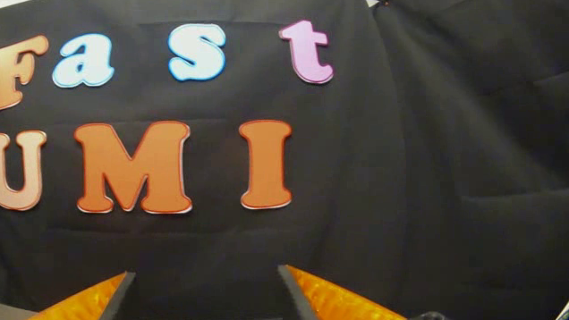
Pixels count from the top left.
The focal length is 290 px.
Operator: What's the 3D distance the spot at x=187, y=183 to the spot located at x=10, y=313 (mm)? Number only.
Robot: 757
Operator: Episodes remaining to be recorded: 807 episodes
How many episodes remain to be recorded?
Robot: There are 807 episodes remaining to be recorded.
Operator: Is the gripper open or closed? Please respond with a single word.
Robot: Open
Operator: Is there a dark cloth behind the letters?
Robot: Yes, the letters are set against a dark cloth.
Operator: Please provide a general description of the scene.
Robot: Several colorful letters are displayed in two rows against a black, slightly creased cloth. The upper row reads "Fast" and the lower row reads "UMI". Two orange gripper fingers are visible at the bottom of the view.
